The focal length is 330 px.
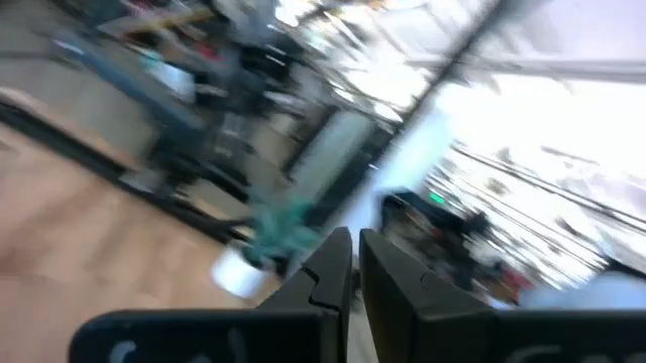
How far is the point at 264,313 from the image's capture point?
35mm

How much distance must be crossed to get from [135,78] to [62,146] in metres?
0.371

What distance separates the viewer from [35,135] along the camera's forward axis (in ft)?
2.017

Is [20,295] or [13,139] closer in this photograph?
[20,295]

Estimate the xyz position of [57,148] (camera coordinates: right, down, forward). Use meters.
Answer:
(-0.530, -0.071, 0.637)

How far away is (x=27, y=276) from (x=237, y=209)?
681 mm

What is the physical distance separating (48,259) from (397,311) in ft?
1.817

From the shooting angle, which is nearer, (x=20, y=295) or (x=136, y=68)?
(x=20, y=295)

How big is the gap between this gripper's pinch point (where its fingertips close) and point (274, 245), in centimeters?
60.9

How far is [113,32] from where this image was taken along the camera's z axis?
1032 millimetres

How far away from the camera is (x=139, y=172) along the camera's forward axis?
2.533ft

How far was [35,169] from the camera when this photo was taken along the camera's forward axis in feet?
1.821

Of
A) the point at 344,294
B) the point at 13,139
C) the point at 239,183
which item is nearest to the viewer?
the point at 344,294

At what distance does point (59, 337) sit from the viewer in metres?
0.371

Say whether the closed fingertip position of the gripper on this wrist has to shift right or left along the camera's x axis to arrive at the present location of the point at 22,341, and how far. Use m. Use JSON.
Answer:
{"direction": "left", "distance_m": 0.331}

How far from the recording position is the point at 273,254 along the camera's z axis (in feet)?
2.278

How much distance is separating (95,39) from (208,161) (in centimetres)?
56.3

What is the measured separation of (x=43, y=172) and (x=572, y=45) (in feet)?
10.557

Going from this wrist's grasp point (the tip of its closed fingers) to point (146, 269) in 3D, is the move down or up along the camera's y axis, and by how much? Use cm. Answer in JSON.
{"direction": "down", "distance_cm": 12.9}

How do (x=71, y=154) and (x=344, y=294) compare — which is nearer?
(x=344, y=294)

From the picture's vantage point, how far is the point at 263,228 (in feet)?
2.219

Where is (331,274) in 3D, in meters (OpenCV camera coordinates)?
(0.001, 0.020, 0.071)

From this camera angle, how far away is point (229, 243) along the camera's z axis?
2.739ft

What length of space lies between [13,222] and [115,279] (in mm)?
153

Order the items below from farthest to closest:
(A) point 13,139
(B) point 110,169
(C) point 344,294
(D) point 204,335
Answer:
(B) point 110,169 → (A) point 13,139 → (C) point 344,294 → (D) point 204,335

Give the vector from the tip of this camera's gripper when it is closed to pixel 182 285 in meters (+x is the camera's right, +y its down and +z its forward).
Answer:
(-0.274, 0.167, 0.488)

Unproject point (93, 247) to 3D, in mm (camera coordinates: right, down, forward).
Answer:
(-371, 100, 517)
